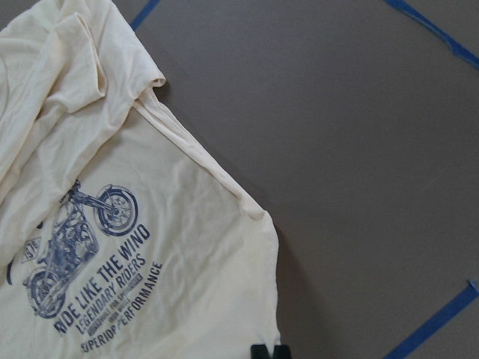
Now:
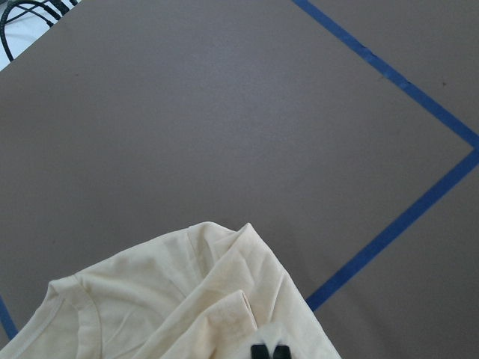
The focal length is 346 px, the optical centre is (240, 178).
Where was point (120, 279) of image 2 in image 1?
[15, 37]
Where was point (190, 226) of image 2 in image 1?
out of view
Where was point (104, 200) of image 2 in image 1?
out of view
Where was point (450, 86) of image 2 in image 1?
out of view
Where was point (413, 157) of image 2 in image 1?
out of view
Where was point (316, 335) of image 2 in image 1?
[129, 37]
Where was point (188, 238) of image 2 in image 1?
out of view
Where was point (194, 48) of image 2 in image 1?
out of view
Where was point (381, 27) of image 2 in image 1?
out of view
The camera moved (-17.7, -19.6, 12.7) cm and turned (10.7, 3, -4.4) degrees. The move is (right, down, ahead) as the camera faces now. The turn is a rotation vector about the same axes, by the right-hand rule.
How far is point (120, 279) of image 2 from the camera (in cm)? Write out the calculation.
Same point in image 1: (15, 37)
Lens distortion: small
With the camera's turn undone = (15, 37) rotated by (-10.7, -3, 4.4) degrees = (12, 88)
Shift in y = 88 - 279 = -191 px
Pixels from centre = 88 - 178 = -90 px
Depth = (focal length * move down - pixels from centre * move ahead) / shift = (346 * (-19.6) - (-90) * 12.7) / (-191) = (-6781.6 - (-1143)) / (-191) = -5638.6 / (-191) = 29.5 cm
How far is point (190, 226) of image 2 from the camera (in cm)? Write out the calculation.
Same point in image 1: out of view, so can't triangulate
Depth by eye ~ 28.6 cm
